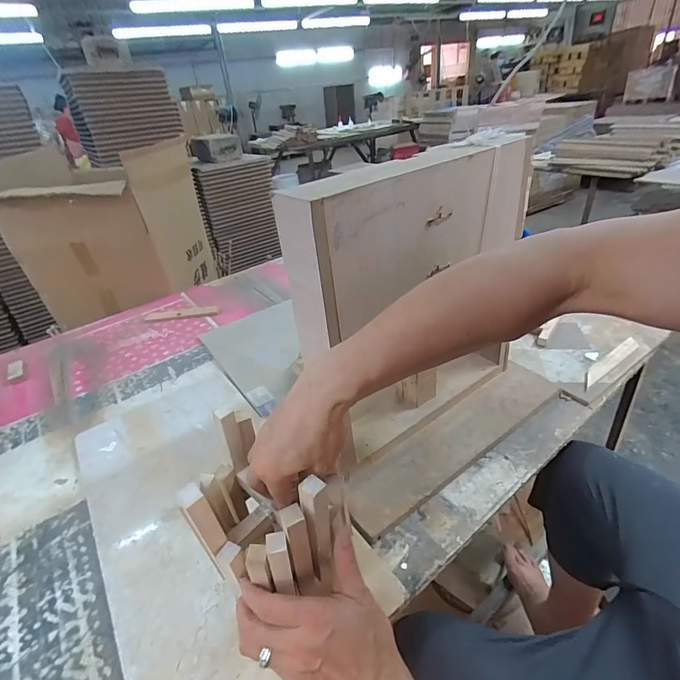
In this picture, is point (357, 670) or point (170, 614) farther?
point (170, 614)

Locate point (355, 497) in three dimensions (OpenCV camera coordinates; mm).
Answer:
(23, 233, 583)

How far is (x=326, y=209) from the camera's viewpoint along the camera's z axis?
0.404m

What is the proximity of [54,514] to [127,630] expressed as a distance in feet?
0.874

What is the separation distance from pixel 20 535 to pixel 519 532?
1.202m

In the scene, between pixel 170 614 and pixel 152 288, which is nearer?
pixel 170 614

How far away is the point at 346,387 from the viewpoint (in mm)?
336

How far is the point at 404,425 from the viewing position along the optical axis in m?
0.678

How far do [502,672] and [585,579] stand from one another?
354 millimetres

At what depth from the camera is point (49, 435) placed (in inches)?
30.30

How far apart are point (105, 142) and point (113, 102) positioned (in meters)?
0.183

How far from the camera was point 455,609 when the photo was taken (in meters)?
0.998

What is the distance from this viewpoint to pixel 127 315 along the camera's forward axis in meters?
1.164

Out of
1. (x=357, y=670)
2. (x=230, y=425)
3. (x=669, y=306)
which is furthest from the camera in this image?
(x=230, y=425)

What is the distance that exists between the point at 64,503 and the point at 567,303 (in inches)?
30.50

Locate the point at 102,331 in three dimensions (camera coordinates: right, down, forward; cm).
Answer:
(-66.2, -2.4, 109.4)

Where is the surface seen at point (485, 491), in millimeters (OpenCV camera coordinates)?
(217, 226, 586)

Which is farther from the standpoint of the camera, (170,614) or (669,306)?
(170,614)

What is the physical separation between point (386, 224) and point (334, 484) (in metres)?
0.300

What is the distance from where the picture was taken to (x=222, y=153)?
2.178m

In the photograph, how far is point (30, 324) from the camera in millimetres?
1984

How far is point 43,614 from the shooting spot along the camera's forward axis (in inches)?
19.68

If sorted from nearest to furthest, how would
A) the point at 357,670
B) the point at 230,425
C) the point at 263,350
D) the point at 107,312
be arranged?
1. the point at 357,670
2. the point at 230,425
3. the point at 263,350
4. the point at 107,312
